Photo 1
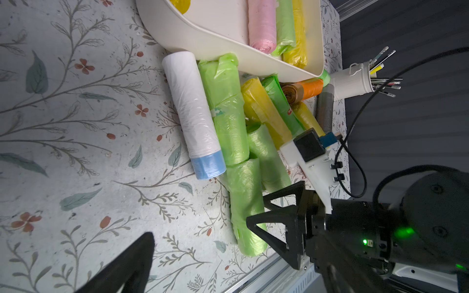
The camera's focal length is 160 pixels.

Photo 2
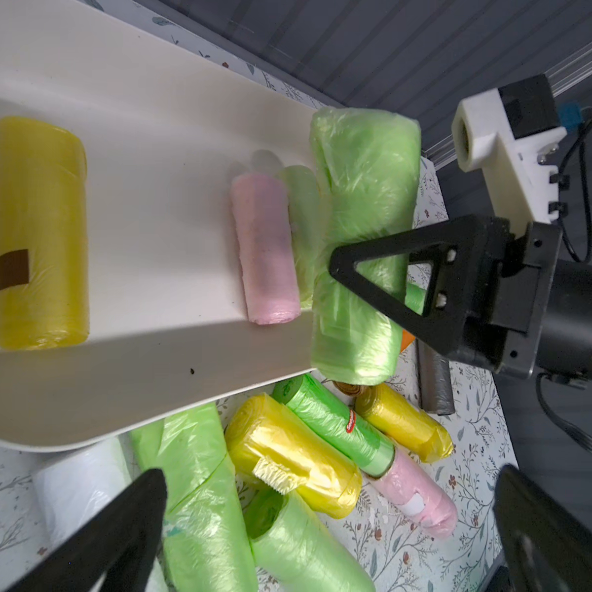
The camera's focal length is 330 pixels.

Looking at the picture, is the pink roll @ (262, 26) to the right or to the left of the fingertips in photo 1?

Right.

